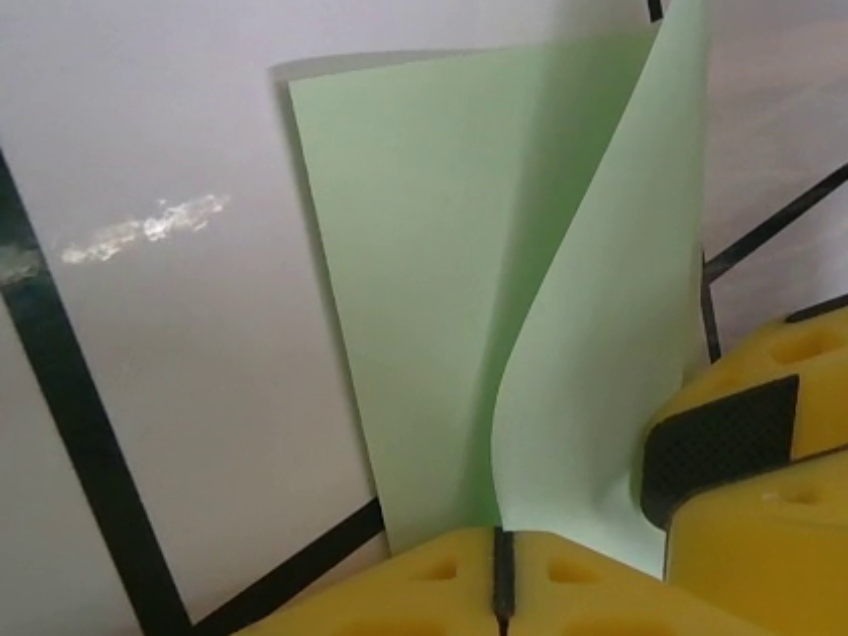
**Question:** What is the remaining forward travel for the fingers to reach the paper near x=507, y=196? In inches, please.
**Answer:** Approximately 1.1 inches.

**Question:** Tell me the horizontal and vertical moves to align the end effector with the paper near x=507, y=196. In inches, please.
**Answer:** 0.0 inches to the right, 1.4 inches up.

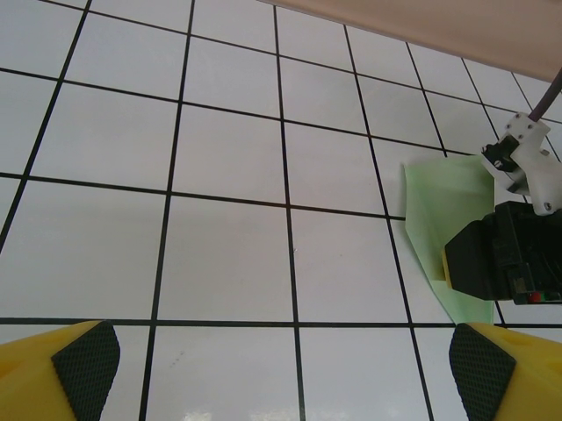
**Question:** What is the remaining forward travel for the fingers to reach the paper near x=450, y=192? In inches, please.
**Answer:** Approximately 10.8 inches.

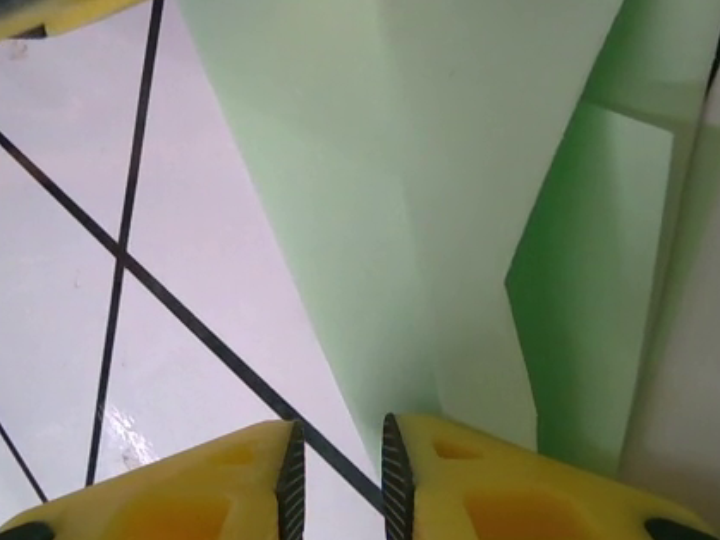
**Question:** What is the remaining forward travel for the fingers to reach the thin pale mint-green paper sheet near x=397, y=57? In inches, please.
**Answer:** Approximately 1.1 inches.

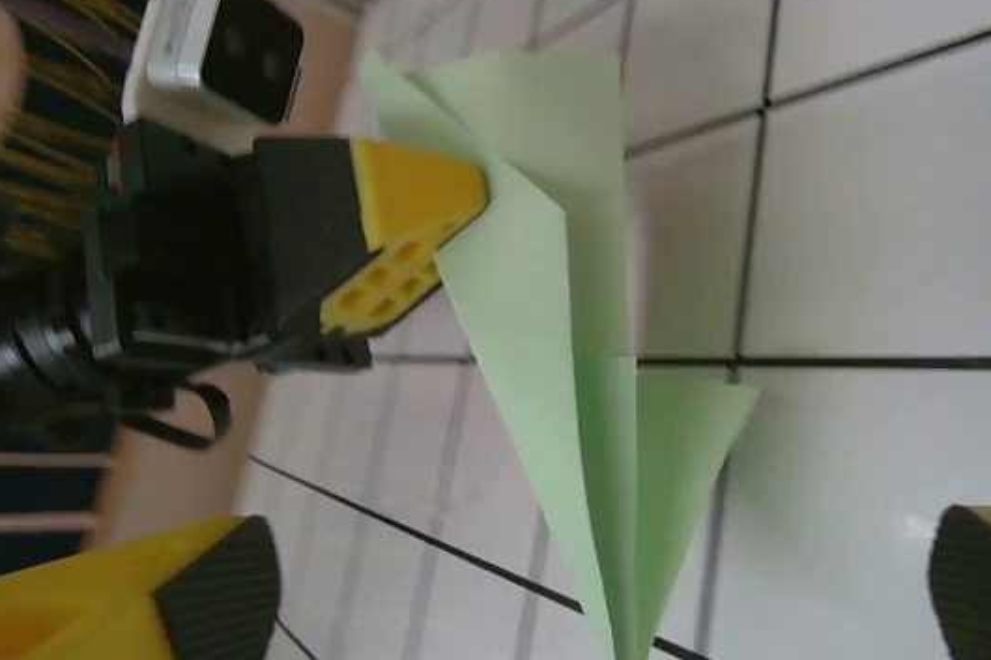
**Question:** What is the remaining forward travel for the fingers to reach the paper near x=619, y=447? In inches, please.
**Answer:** Approximately 3.6 inches.

